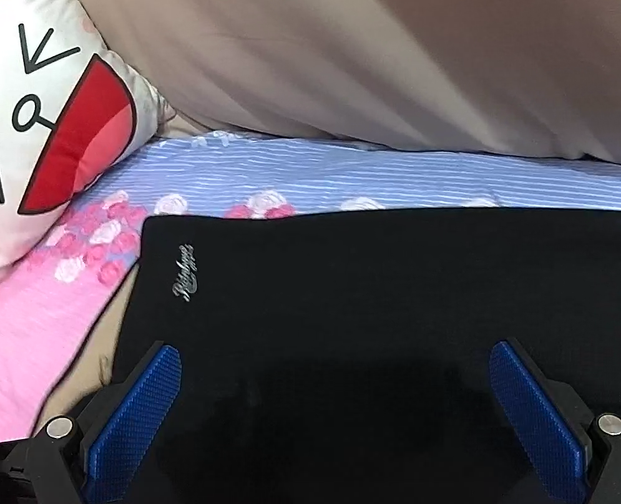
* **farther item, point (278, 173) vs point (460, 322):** Point (278, 173)
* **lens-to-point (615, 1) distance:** 161 mm
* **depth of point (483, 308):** 228 mm
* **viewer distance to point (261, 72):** 339 mm
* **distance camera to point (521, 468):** 146 mm
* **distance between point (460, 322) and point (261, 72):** 281 mm
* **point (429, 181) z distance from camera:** 350 mm
